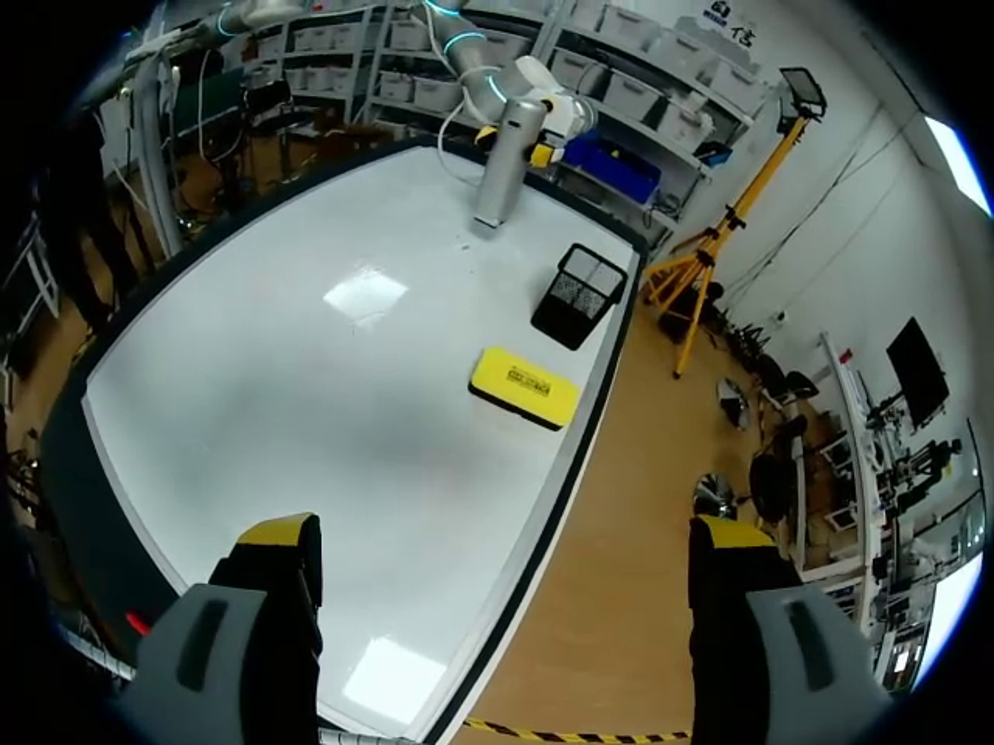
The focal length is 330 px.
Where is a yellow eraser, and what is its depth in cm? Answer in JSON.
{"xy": [505, 379], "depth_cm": 32.8}
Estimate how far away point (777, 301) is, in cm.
188.0
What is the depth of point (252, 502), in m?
0.210
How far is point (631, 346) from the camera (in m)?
1.696
